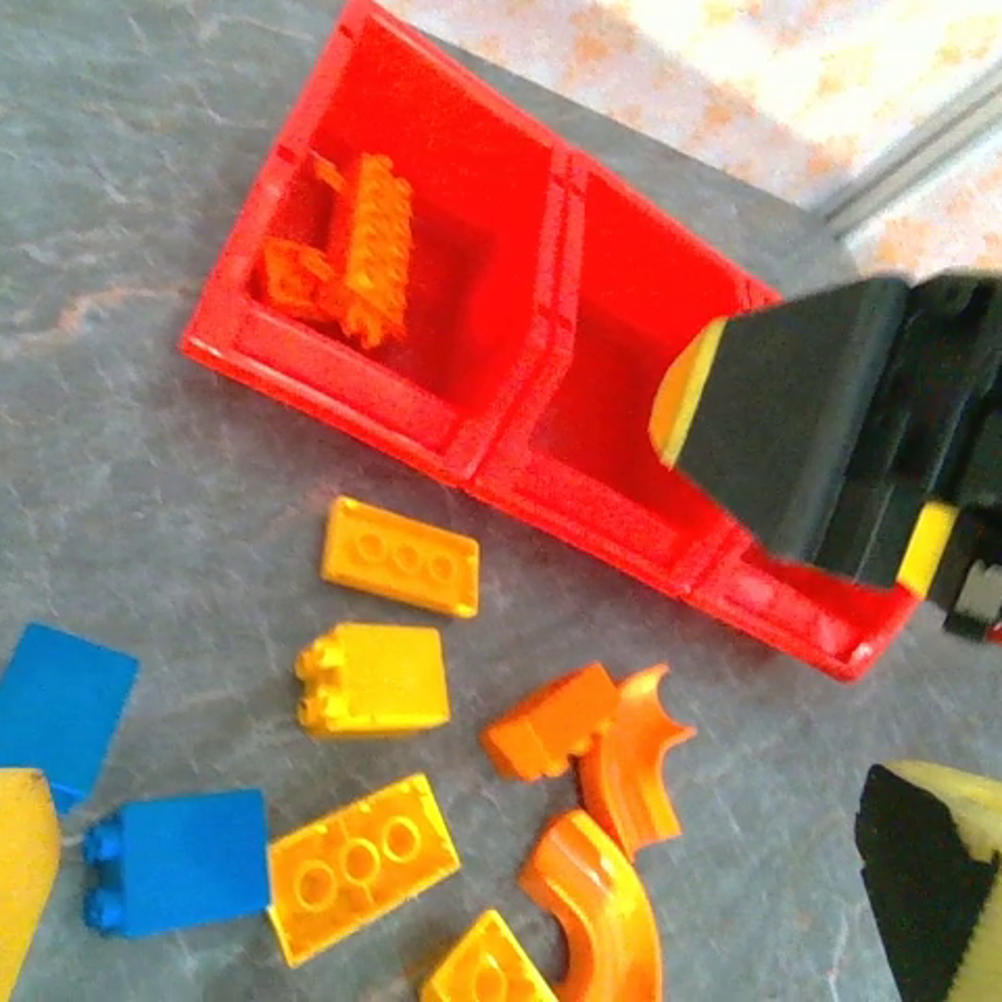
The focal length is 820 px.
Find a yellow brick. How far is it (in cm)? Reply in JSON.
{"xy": [374, 679], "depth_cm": 26.9}
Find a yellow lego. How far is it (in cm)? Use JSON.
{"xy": [374, 854], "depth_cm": 25.2}
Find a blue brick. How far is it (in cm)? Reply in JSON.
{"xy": [55, 710], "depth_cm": 21.3}
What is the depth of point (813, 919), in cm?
37.1
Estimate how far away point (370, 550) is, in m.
0.32
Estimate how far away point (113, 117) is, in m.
0.35
